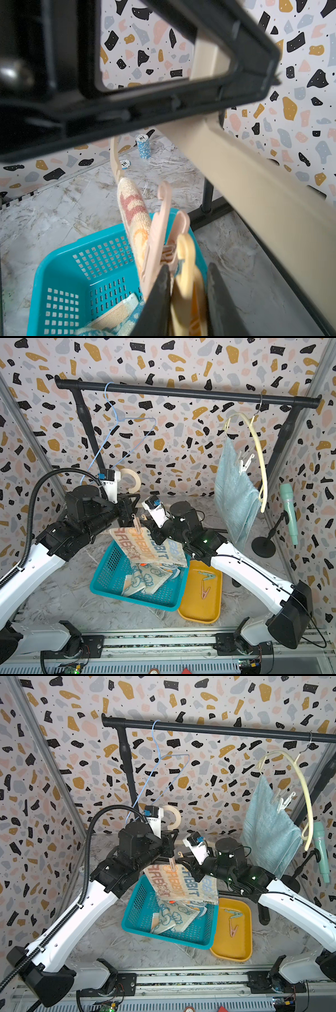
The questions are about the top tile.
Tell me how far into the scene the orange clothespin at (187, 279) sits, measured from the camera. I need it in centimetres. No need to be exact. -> around 7 cm
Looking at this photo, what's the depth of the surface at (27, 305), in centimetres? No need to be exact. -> around 40 cm
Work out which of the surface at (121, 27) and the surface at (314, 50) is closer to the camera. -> the surface at (314, 50)
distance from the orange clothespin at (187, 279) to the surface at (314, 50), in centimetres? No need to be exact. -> around 53 cm
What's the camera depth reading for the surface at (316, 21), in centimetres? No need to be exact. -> around 36 cm
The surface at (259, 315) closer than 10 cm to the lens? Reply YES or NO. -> NO
